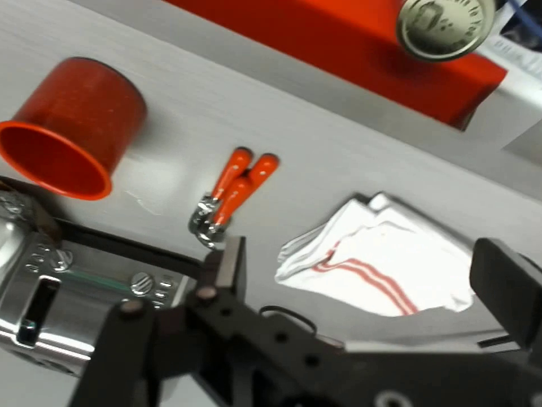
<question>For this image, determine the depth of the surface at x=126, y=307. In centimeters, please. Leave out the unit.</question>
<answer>10.5</answer>
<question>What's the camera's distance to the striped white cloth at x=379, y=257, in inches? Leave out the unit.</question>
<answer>16.4</answer>
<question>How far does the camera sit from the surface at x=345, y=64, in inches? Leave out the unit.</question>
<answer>18.8</answer>
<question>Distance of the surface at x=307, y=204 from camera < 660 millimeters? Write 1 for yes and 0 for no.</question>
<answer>1</answer>
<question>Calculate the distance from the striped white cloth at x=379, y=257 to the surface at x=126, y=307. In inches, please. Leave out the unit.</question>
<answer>13.6</answer>
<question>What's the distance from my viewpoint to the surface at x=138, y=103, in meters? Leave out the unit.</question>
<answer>0.352</answer>
